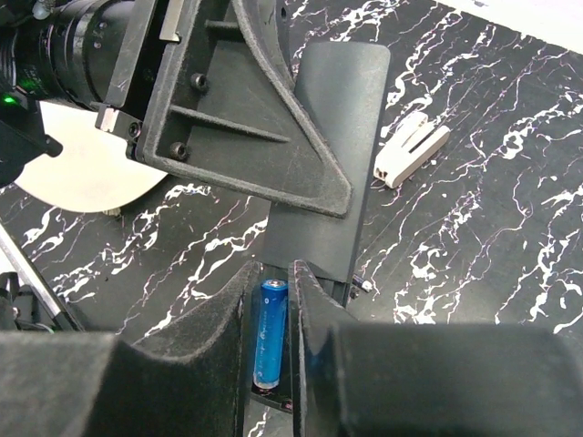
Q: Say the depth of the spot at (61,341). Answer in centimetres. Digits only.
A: 3.3
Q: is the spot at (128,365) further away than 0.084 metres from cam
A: Nope.
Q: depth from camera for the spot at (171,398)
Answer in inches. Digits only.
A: 2.0
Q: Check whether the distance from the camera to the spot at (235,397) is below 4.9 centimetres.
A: Nope.
